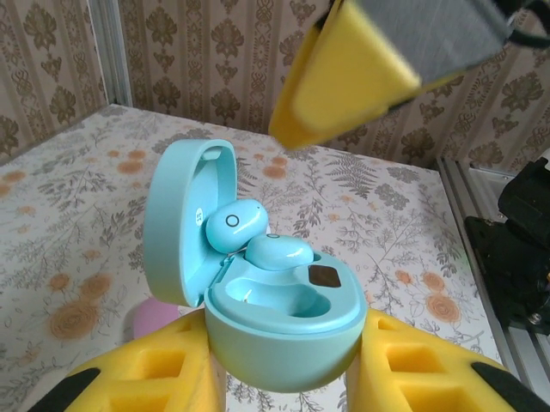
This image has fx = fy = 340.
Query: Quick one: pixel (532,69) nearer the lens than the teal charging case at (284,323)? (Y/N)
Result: N.
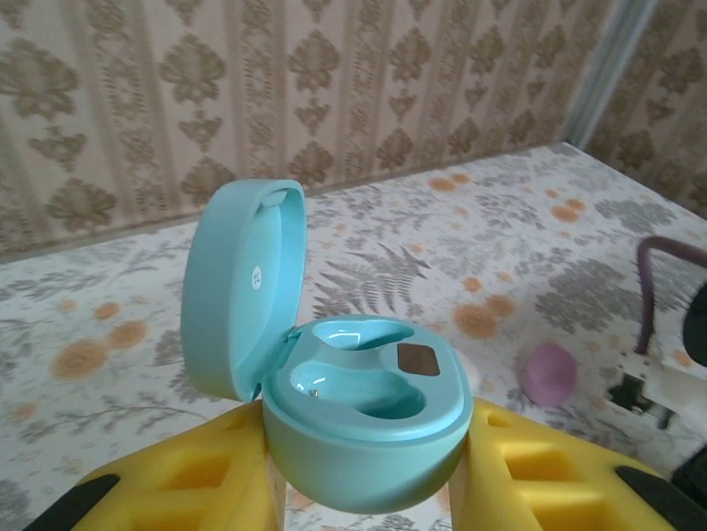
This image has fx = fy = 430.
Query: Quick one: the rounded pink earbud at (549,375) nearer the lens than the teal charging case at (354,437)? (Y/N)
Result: N.
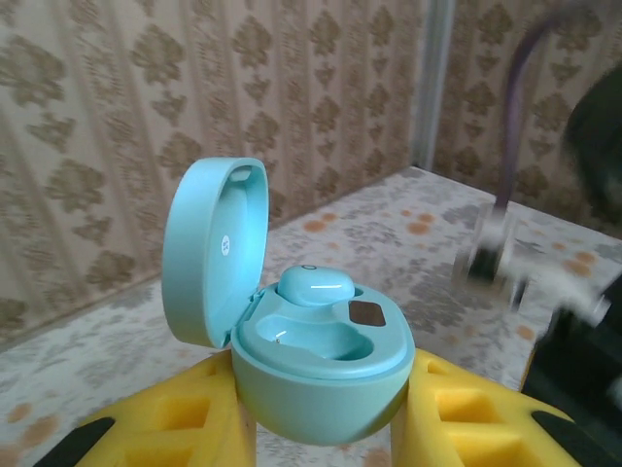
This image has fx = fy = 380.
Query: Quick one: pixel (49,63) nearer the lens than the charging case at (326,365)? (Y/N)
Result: N.
